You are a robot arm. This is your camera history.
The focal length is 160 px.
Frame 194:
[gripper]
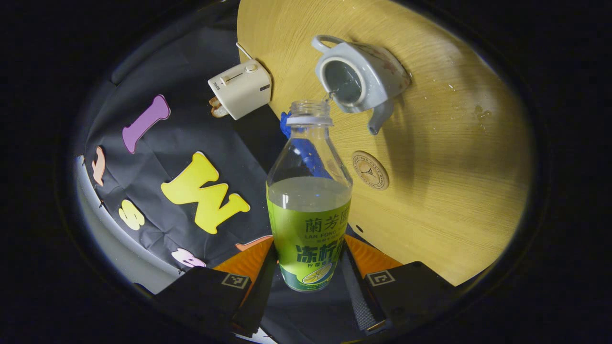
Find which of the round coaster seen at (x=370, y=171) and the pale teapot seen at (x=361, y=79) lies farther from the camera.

In this photo, of the round coaster seen at (x=370, y=171) and the pale teapot seen at (x=361, y=79), the more distant one is the round coaster.

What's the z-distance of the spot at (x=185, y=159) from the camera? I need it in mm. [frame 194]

The range from the camera to the spot at (x=185, y=159) is 462 mm.

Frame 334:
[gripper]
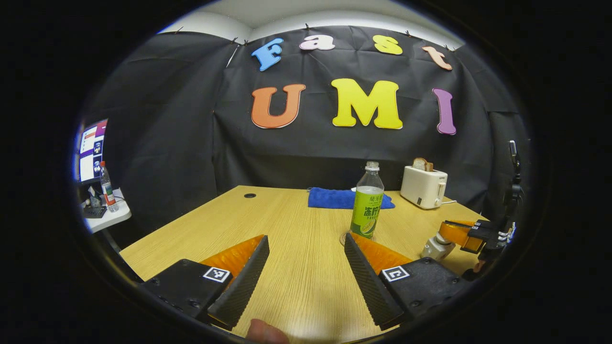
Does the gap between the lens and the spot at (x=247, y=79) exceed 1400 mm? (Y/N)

N

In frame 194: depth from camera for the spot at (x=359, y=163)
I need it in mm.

Measured from the camera, the spot at (x=359, y=163) is 343 mm away.

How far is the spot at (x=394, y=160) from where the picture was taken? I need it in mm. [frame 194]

The spot at (x=394, y=160) has a depth from the camera of 234 mm.

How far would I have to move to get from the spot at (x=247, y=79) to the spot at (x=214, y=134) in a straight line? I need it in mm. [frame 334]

The direct distance between the spot at (x=247, y=79) and the spot at (x=214, y=134) works out to 414 mm.

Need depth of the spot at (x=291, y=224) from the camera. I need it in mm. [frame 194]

The camera sees the spot at (x=291, y=224) at a depth of 87 mm.

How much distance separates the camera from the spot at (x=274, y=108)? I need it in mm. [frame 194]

From where the picture was taken, the spot at (x=274, y=108) is about 548 mm away.

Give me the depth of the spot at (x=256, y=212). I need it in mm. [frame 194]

Looking through the camera, the spot at (x=256, y=212) is about 602 mm away.

